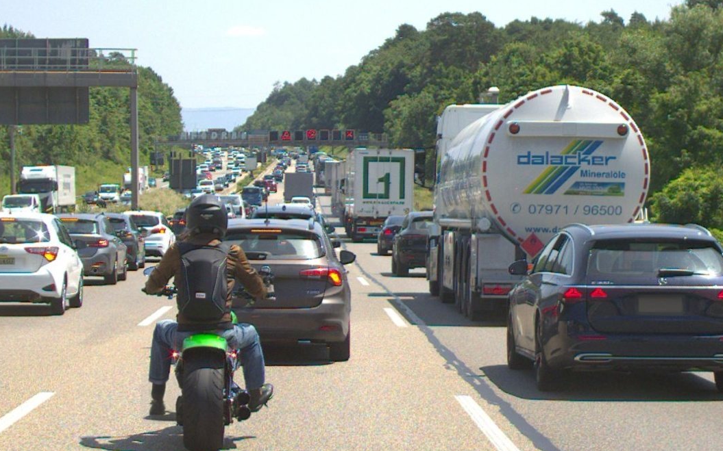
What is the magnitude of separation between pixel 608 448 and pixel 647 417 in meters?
2.43

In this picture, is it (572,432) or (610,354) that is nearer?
(572,432)

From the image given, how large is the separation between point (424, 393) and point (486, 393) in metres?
0.53

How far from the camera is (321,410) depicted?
60.4 ft

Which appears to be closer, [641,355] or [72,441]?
[72,441]

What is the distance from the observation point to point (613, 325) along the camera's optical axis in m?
19.5

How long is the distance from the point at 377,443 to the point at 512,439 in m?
1.01

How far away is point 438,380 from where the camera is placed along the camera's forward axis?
21780mm

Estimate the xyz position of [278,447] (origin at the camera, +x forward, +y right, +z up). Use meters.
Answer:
(15.39, -0.54, -1.45)

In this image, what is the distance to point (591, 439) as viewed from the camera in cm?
1620

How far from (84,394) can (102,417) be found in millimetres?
2084

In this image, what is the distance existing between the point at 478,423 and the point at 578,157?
15.5 metres

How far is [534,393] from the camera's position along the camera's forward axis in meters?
20.3

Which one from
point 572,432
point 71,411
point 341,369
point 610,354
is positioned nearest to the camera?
point 572,432

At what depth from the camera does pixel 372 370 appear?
2322cm

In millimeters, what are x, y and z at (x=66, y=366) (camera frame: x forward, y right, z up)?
(22989, -2888, -1376)

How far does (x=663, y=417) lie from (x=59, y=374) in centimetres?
653

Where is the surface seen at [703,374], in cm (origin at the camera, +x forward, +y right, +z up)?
(2037, 297, -128)

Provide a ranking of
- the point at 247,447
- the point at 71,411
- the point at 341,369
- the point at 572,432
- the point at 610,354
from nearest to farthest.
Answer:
the point at 247,447 → the point at 572,432 → the point at 71,411 → the point at 610,354 → the point at 341,369

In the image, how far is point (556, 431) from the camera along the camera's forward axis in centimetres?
1685

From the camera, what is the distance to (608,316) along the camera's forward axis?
19476 mm

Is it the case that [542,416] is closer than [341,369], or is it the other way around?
[542,416]

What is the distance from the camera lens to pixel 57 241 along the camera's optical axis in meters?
33.6
